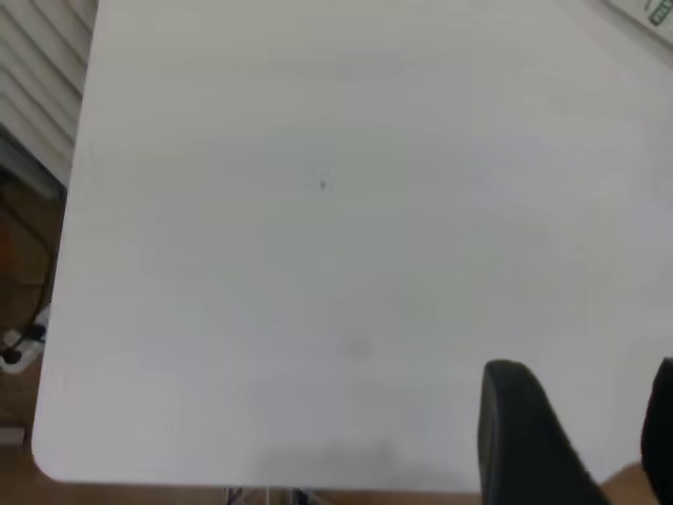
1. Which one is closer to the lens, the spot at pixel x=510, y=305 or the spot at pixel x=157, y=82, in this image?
the spot at pixel x=510, y=305
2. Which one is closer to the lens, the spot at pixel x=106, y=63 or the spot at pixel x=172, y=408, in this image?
the spot at pixel x=172, y=408
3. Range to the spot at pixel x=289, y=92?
~55.0 cm
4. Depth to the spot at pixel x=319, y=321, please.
~49.3 cm
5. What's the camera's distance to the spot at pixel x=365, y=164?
~52.5 cm
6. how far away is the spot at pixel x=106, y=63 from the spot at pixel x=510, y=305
~40.5 cm
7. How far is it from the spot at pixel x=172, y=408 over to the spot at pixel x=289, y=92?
~27.6 cm
